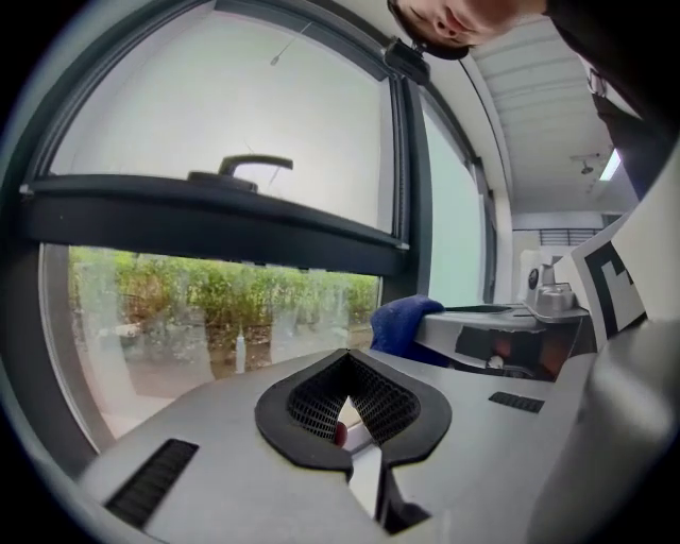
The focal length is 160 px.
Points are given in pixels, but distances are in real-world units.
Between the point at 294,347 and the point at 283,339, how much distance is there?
0.042 meters

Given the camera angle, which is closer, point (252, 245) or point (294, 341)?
point (252, 245)

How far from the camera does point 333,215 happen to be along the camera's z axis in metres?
0.287

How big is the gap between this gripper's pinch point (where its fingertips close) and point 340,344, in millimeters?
380

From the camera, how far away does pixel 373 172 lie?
391 millimetres

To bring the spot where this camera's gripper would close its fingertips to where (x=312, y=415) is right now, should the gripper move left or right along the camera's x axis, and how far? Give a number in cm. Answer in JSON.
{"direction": "left", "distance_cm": 2.5}

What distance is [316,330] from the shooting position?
40.3 centimetres

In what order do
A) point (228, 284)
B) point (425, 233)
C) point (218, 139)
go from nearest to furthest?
point (218, 139) → point (228, 284) → point (425, 233)

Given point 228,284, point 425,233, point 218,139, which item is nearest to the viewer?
point 218,139

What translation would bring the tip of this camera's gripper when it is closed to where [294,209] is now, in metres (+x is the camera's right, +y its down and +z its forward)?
(-0.088, -0.148, 0.136)

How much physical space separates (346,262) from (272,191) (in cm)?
19.4

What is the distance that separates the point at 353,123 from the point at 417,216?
310 mm

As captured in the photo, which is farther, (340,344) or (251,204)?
(340,344)

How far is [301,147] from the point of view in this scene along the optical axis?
11.00 inches

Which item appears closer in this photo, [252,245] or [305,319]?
[252,245]

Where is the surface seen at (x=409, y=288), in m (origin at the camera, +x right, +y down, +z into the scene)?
(0.175, 0.055, 0.409)

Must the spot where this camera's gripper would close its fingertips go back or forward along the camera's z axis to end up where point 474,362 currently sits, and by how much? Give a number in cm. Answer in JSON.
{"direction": "back", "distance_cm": 3.3}

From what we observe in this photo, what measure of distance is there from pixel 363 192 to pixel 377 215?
0.067m

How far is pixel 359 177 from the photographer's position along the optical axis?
1.201 ft

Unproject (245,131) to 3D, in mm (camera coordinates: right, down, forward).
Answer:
(-183, -255, 217)

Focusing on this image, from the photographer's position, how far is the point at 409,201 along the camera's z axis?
16.42 inches

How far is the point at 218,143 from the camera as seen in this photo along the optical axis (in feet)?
0.639

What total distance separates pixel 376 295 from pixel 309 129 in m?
0.481

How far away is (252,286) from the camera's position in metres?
0.312

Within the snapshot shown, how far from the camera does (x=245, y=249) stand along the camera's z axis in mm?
220

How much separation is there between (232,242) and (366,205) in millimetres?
301

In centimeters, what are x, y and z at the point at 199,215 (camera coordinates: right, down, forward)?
(-20.2, -7.4, 17.3)
